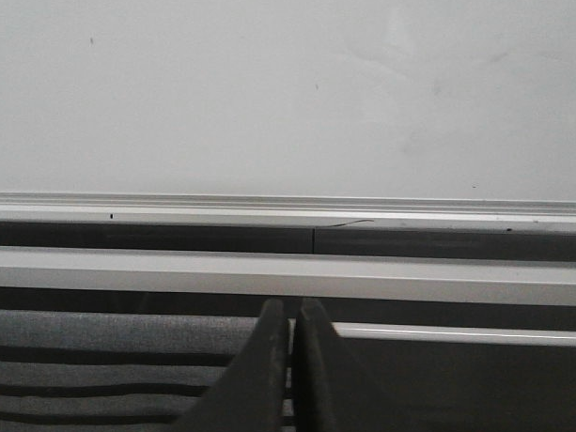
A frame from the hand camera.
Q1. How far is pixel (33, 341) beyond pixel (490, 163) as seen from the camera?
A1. Approx. 112 mm

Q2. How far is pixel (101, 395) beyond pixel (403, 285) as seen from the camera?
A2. Approx. 92 mm

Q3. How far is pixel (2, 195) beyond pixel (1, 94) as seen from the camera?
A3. Approx. 40 mm

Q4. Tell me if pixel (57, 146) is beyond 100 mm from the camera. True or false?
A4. True

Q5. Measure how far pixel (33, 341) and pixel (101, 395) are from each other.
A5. Approx. 72 mm

